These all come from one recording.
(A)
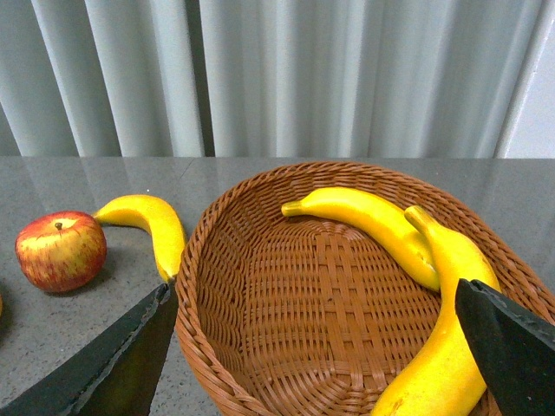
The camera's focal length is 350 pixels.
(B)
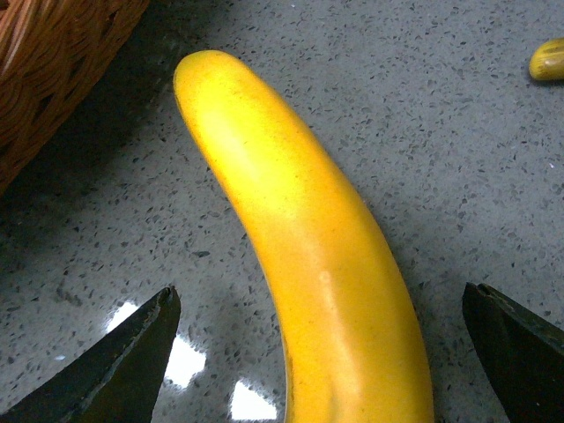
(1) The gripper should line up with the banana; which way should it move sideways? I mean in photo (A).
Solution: Left
